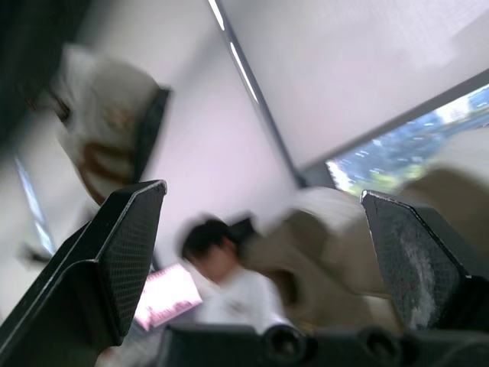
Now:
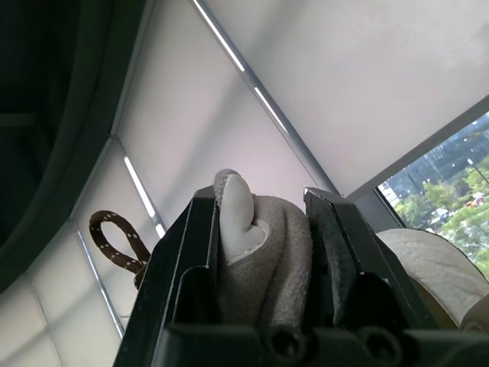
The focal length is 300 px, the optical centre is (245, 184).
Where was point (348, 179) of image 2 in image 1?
[308, 157]
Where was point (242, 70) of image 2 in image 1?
[222, 29]
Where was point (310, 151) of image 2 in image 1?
[278, 124]
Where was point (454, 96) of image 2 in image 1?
[414, 97]
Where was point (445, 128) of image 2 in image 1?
[400, 124]
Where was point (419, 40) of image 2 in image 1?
[396, 36]
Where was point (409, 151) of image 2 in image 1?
[367, 139]
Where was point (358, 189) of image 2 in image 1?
[315, 168]
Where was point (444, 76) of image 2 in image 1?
[409, 76]
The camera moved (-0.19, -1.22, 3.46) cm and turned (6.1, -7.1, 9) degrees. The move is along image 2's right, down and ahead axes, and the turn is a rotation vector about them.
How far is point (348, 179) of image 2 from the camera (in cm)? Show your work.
Match in image 1: (308, 157)
Lens distortion: small
With the camera's turn undone = (308, 157) rotated by (-6.1, 7.1, -9) degrees = (345, 176)
Disparity in x = 345 - 348 = -3 px, too small to triangulate
Depth by eye ≈ 103.7 cm
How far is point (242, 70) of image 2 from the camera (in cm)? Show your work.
Match in image 1: (222, 29)
Lens distortion: small
With the camera's turn undone = (222, 29) rotated by (-6.1, 7.1, -9) degrees = (239, 71)
Disparity in x = 239 - 242 = -3 px, too small to triangulate
Depth by eye ≈ 121.6 cm
